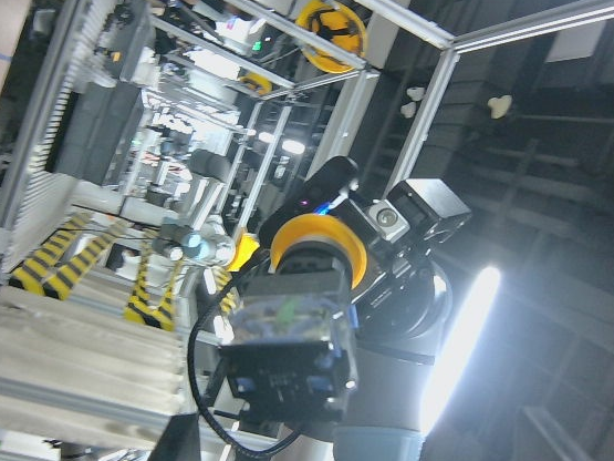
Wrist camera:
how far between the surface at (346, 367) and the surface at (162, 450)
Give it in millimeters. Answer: 81 mm.
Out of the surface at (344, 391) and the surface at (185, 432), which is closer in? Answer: The surface at (185, 432).
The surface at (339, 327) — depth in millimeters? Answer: 190 mm.
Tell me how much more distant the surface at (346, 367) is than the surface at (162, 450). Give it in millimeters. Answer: 64 mm.
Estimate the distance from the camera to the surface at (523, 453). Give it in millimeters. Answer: 139 mm.
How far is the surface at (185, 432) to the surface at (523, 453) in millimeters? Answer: 92 mm.
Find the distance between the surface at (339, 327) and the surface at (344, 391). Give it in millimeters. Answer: 24 mm.
